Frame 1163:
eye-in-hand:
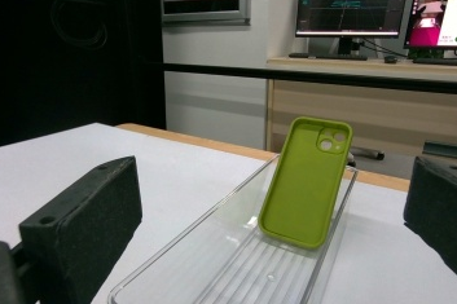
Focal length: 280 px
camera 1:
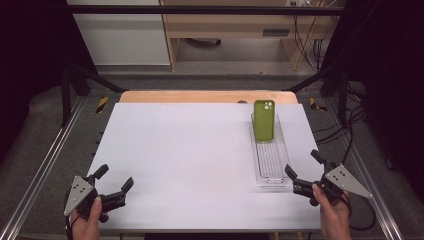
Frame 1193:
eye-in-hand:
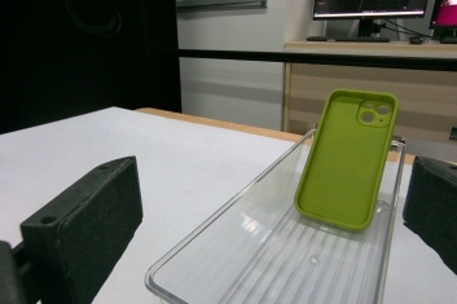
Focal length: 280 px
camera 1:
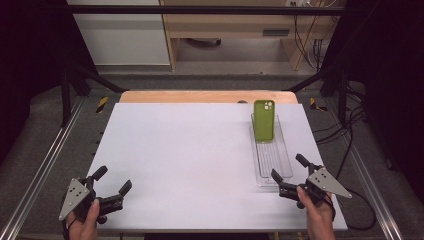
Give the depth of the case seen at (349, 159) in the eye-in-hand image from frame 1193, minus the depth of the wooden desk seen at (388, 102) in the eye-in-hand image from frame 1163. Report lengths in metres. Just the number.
-1.021

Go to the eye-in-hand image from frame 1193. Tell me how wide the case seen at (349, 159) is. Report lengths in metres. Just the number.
0.074

